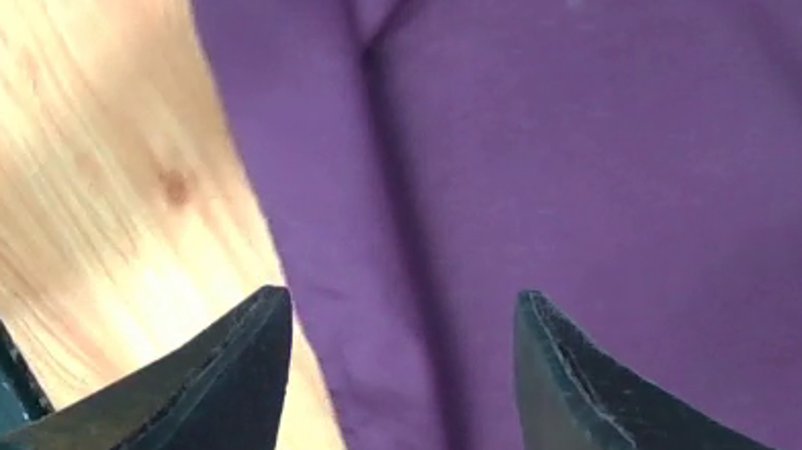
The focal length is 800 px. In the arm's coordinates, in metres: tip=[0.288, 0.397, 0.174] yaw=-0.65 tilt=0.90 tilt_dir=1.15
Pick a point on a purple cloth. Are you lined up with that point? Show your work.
Purple cloth: at (518, 41)
Spot straight below the gripper: (527, 257)
Gap right in the picture: about -0.003 m
Gap up in the picture: about 0.080 m
Picture right, in the arm's axes = (cos(yaw), sin(yaw)) = (cos(-0.65), sin(-0.65)) = (0.796, -0.605)
Picture up, in the arm's axes = (-sin(yaw), cos(yaw)) = (0.605, 0.796)
Move = gap right * picture right + gap up * picture up = -0.003 * (0.796, -0.605) + 0.080 * (0.605, 0.796) = (0.046, 0.065) m
New position = tip + move = (0.288, 0.397) + (0.046, 0.065) = (0.334, 0.462) m
Length of the move = sqrt(0.046^2 + 0.065^2) = 0.080 m
Lined up (within 0.02 m)? 0.080 >= 0.02, so no
